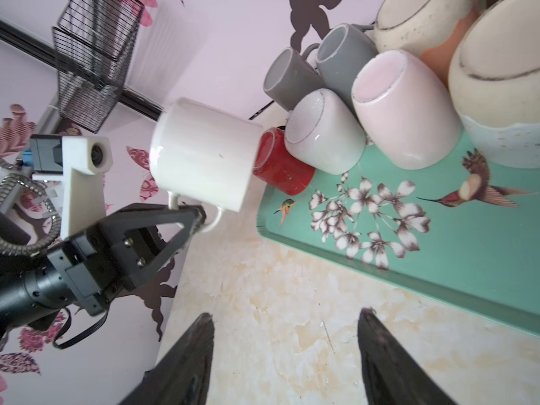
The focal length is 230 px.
Comparing the green tray near [522, 265] with the white mug near [204, 142], which one lies farther from the fingertips of the gripper?
The green tray.
With respect to the camera, is the green tray near [522, 265] moved farther or closer when it's brought to the red mug near [285, 172]?
Farther.
Left or right: which way does the green tray near [522, 265] travel to reach the red mug near [285, 172] in this shot?
Left.
To place the red mug near [285, 172] at the green tray near [522, 265], would a person move it down or up in the picture?
Down.
